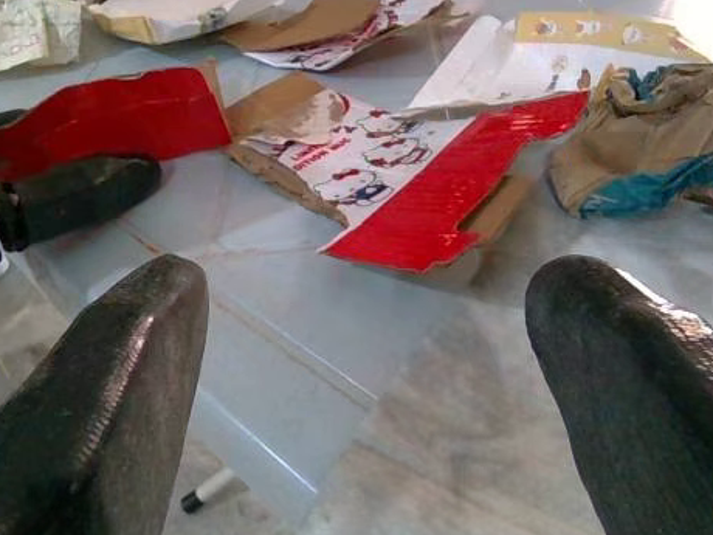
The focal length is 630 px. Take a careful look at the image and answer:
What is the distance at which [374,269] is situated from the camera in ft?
0.761

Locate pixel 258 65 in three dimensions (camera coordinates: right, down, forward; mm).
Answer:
(-61, -124, 381)

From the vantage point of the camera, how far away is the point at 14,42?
38.8 centimetres

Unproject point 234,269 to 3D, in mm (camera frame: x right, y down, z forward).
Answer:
(-47, 1, 240)

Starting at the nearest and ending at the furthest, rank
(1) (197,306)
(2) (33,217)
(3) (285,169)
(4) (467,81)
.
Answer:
1. (1) (197,306)
2. (2) (33,217)
3. (3) (285,169)
4. (4) (467,81)

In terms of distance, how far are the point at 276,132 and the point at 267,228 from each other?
0.208 ft

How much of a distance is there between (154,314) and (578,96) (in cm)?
21.0

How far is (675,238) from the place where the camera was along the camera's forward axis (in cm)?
23.4

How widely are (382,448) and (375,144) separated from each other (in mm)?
158

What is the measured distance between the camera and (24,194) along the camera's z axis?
0.232 m

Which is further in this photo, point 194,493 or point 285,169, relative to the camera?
point 194,493

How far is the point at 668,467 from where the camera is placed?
0.068m

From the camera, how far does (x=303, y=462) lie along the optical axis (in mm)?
176

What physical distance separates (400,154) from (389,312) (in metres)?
0.096

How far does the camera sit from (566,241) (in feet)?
0.772

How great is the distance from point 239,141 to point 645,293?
240mm

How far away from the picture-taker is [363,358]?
7.99 inches

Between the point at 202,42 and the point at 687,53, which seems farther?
the point at 202,42

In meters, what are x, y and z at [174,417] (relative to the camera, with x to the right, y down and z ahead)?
(-0.024, 0.019, 0.081)

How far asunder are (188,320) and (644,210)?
0.200 meters

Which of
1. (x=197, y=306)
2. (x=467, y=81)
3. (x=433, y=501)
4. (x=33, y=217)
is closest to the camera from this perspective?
(x=197, y=306)

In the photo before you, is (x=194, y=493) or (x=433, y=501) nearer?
(x=433, y=501)

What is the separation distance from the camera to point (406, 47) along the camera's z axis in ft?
1.253
